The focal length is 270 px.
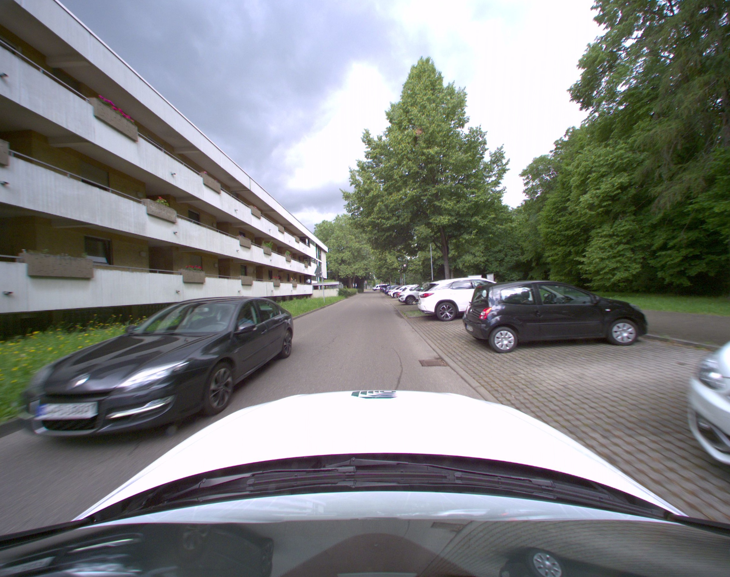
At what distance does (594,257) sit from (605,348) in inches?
552

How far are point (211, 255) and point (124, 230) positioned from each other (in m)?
7.95

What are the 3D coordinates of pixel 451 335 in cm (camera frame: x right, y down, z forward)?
(241, 141, 806)

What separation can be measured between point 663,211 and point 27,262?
24781mm

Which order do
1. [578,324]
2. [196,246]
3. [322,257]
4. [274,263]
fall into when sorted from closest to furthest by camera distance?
[578,324] < [196,246] < [274,263] < [322,257]

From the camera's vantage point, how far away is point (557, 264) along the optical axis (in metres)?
25.9

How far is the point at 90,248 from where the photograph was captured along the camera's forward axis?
11140 mm

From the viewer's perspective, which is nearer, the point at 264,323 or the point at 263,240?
the point at 264,323

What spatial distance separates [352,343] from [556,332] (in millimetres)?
4821

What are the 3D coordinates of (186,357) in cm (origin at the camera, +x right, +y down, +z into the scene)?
(-213, 81, 317)

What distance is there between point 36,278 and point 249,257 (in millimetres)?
13099

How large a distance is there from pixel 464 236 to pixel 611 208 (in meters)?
10.4

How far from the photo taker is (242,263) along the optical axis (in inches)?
881

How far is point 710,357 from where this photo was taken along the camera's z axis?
209 cm

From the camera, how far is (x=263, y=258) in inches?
905

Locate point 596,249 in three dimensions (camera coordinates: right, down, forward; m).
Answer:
(13.58, -2.21, 16.38)

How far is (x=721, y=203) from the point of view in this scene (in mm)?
9299

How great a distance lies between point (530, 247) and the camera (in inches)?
1366

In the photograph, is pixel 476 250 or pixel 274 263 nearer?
pixel 274 263

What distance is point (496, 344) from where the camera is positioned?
18.8ft

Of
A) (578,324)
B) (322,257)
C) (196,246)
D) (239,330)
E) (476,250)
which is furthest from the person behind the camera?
(322,257)

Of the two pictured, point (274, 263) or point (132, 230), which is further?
point (274, 263)

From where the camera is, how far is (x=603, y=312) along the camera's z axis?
5565 millimetres
